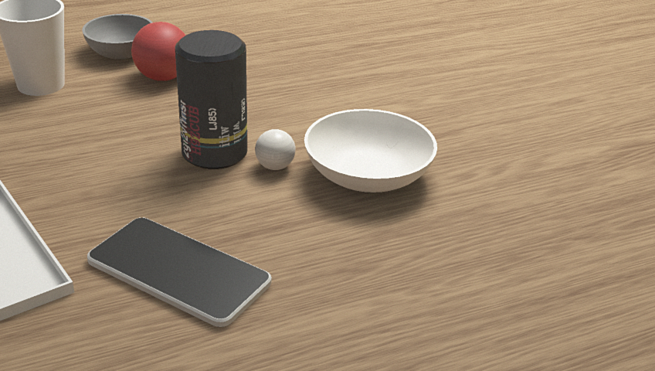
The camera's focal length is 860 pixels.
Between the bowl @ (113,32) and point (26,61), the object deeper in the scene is the bowl @ (113,32).
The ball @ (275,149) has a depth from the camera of 0.828m.
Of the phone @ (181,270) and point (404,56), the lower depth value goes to the phone @ (181,270).
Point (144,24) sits 1.068m from the camera.
